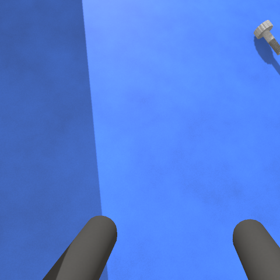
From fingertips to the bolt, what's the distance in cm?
24 cm
